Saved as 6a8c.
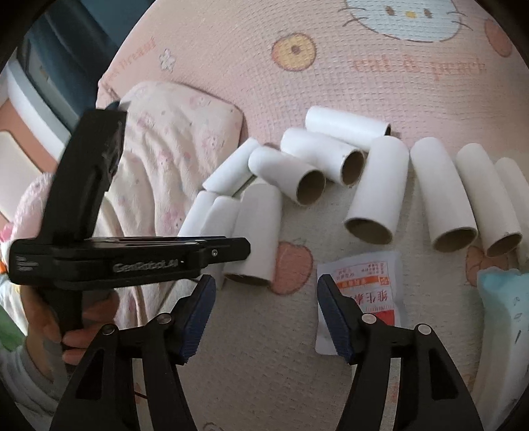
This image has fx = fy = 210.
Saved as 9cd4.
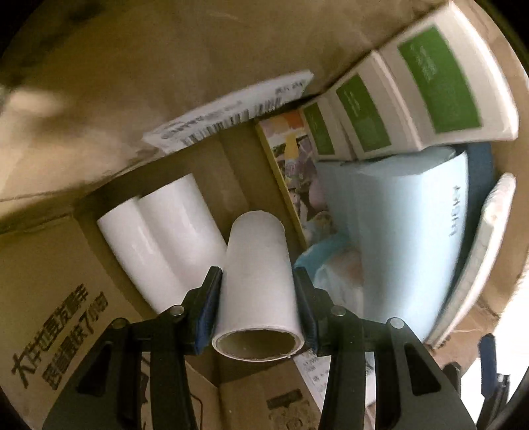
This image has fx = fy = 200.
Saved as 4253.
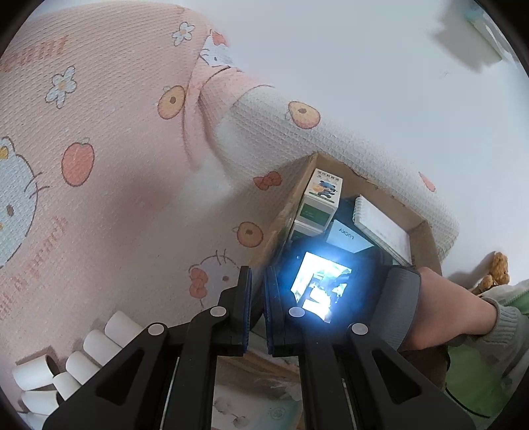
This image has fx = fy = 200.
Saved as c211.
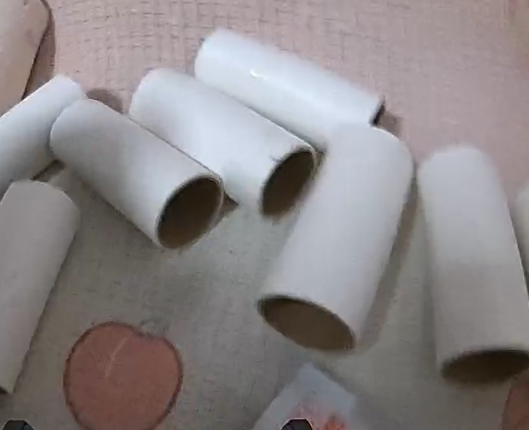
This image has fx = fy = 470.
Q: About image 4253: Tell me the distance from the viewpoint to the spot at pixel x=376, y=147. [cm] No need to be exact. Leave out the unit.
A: 29
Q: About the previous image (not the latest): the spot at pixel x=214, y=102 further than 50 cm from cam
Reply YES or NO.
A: NO
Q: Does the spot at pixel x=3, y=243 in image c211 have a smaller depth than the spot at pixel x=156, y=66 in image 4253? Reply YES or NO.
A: YES
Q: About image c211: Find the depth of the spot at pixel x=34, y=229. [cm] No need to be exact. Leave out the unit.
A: 21
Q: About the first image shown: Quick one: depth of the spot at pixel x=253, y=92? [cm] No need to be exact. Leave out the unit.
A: 30
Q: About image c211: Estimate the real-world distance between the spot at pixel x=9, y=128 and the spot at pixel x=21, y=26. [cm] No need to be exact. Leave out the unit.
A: 12
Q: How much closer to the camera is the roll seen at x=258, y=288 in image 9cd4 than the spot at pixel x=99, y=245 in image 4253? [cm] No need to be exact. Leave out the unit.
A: 16
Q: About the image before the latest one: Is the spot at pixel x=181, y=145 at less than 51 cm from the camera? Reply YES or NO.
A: YES
